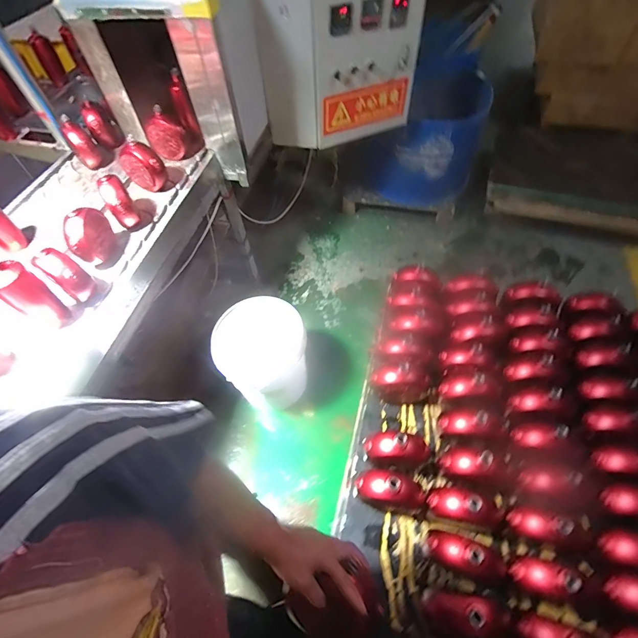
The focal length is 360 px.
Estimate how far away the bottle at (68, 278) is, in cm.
83.8
